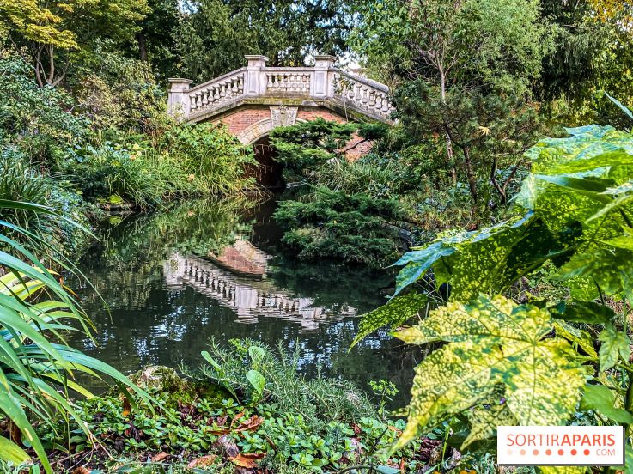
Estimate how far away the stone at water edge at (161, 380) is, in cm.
268.4
